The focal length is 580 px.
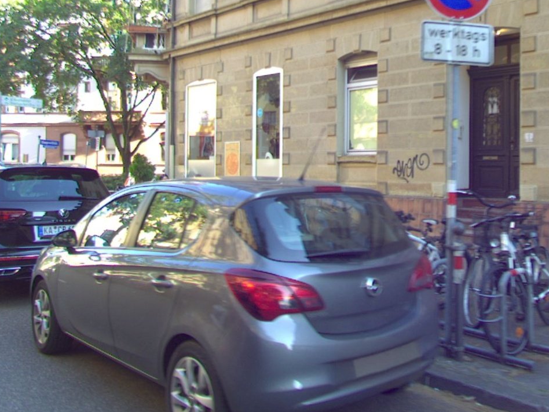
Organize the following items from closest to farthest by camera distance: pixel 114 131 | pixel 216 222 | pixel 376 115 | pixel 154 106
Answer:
pixel 216 222 < pixel 376 115 < pixel 114 131 < pixel 154 106

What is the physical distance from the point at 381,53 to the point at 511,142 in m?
2.98

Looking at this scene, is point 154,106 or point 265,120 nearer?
point 265,120

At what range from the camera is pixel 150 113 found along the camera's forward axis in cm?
4472

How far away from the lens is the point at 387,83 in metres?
10.9

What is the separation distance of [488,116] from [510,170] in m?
1.12

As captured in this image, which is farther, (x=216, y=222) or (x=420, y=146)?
(x=420, y=146)

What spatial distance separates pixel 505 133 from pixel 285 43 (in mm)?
5284

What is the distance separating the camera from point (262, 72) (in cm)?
1380

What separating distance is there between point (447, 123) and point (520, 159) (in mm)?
1499

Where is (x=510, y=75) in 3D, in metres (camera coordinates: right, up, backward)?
(4.30, 2.30, -10.03)

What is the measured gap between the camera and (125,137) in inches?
1433

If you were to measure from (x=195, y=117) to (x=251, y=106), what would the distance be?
2.73 meters

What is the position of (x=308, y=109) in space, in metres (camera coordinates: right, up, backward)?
(0.76, 2.06, -12.65)

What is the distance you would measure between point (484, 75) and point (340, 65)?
10.1 ft

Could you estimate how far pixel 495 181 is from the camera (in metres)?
10.4

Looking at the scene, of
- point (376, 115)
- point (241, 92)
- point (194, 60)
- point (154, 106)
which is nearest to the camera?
point (376, 115)

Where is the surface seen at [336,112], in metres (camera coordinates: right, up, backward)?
(1.32, 1.92, -12.04)

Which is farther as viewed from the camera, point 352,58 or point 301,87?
point 301,87

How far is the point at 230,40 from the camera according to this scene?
568 inches

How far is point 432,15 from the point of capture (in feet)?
14.3

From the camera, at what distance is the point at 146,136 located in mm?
44832

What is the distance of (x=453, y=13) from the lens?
4.40 meters
